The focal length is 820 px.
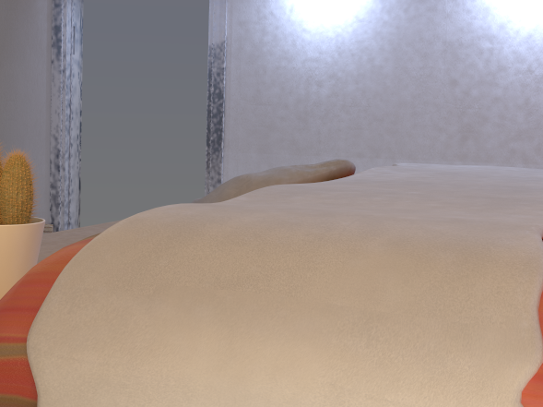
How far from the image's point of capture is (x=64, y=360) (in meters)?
0.78

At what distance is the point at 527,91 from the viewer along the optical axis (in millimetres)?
3568

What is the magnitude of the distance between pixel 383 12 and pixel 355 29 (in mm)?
152

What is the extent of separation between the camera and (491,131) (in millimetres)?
3634

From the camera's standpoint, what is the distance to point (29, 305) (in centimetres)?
85

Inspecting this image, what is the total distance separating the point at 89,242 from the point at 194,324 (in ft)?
0.62

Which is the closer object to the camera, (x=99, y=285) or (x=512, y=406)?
(x=512, y=406)

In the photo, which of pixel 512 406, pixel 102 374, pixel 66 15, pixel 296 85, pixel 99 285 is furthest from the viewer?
pixel 66 15

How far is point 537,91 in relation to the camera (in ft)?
11.7

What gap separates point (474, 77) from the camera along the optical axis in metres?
3.64

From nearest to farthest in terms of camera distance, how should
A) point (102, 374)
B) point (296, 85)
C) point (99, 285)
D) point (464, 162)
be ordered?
point (102, 374) → point (99, 285) → point (464, 162) → point (296, 85)

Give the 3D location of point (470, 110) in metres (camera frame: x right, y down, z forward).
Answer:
(0.89, -0.42, 3.66)

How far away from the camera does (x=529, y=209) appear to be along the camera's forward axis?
3.55 ft

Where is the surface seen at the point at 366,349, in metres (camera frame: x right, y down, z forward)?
(0.08, 0.13, 0.72)

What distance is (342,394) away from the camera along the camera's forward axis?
70cm

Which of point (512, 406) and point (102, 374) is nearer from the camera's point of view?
point (512, 406)

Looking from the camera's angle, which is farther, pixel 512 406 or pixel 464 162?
pixel 464 162

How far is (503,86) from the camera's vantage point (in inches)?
142

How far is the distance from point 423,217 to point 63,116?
3740 millimetres

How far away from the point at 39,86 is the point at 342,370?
405cm

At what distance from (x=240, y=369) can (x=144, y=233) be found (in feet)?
0.72

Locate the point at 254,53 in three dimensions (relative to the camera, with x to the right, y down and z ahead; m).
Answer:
(-0.08, -0.73, 4.00)

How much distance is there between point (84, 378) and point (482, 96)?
10.3 ft
